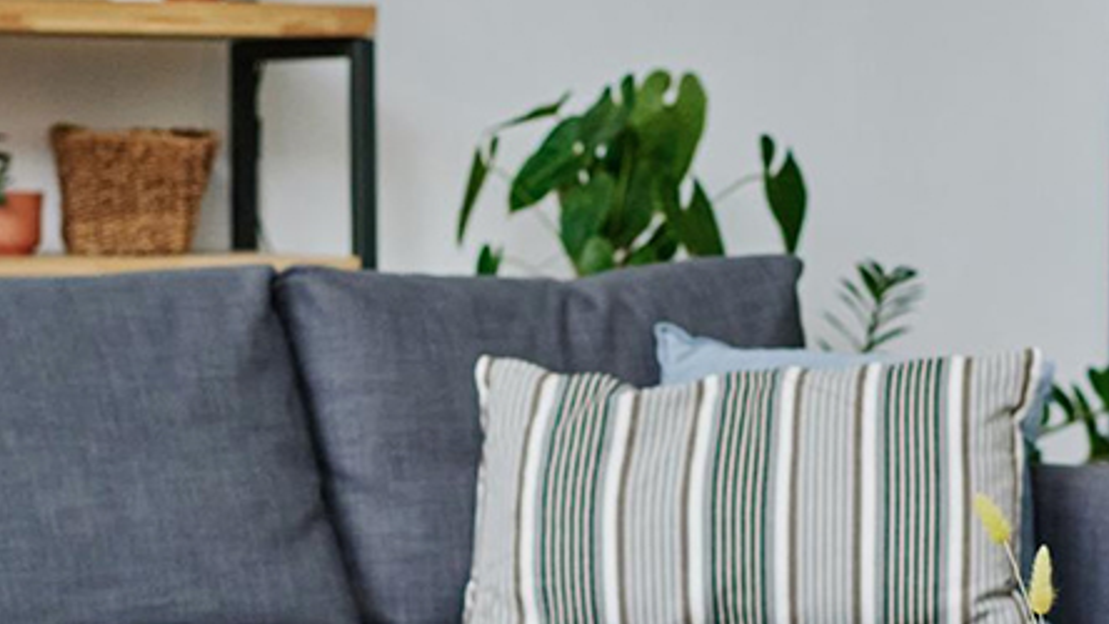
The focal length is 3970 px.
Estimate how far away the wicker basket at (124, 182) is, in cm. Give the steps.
Endpoints: (50, 148), (219, 148)
Real size ≈ 22.4 cm
Size in pixels = 219 − 50 = 169 px
Depth = focal length × real size ÷ size in pixels = 3970 × 22.4 ÷ 169 = 526.2 cm
